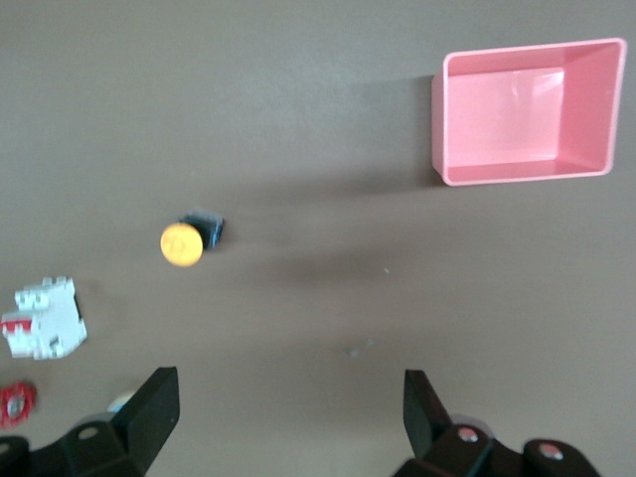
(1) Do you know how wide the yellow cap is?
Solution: 38 millimeters
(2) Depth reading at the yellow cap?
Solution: 352 millimeters
